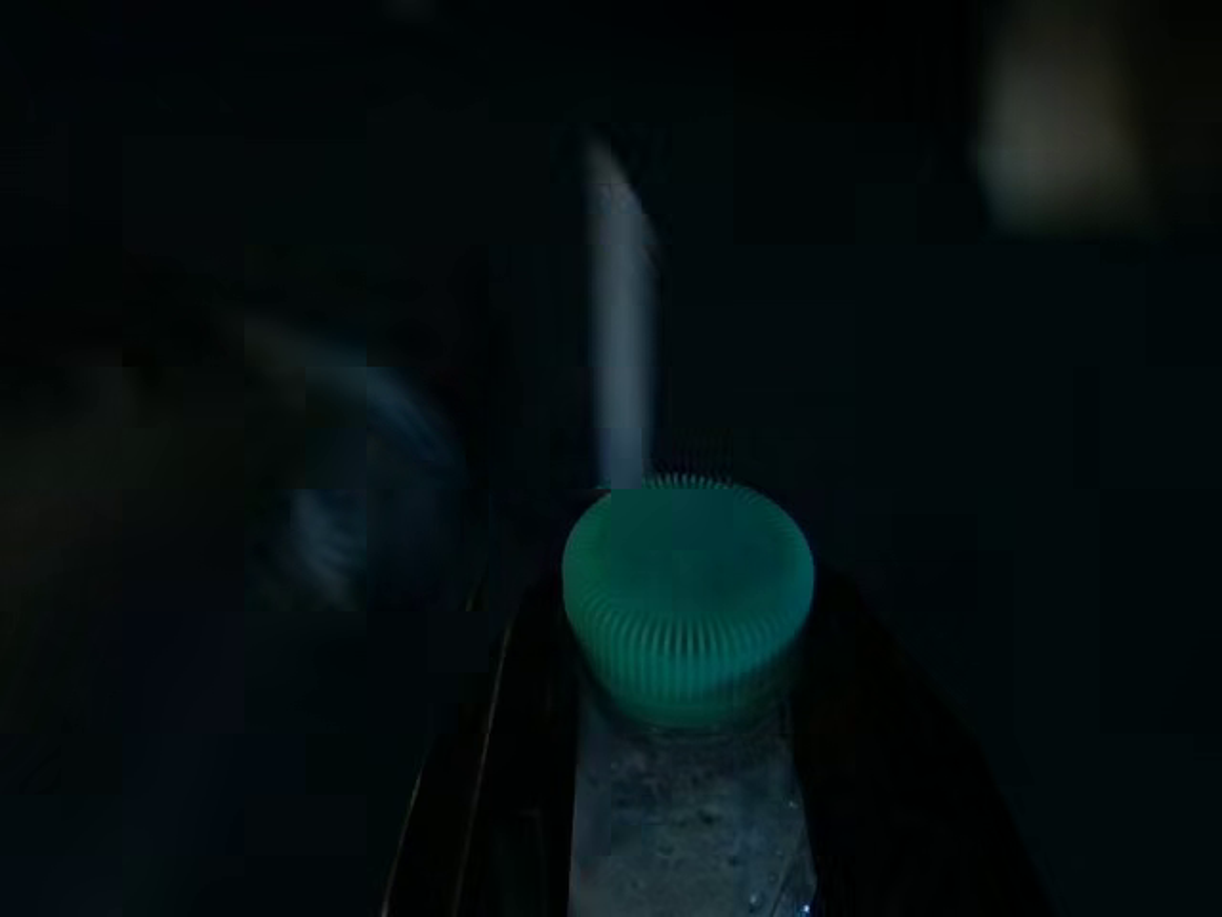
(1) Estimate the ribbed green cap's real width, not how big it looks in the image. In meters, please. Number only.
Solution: 0.024
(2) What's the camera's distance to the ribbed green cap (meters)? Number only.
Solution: 0.077
